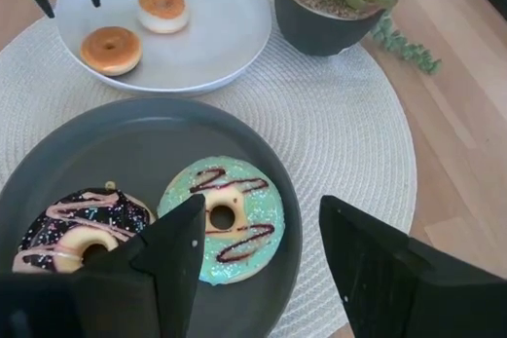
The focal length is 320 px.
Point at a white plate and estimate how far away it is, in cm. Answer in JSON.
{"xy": [216, 36], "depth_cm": 30.8}
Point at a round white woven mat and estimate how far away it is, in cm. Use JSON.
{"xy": [352, 133], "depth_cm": 27.8}
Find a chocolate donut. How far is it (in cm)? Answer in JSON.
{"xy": [85, 230], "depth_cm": 18.3}
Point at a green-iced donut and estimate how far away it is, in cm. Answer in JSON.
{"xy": [221, 219], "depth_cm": 21.1}
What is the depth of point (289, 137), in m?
0.27
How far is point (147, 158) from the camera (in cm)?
23.9
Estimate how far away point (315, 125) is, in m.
0.28
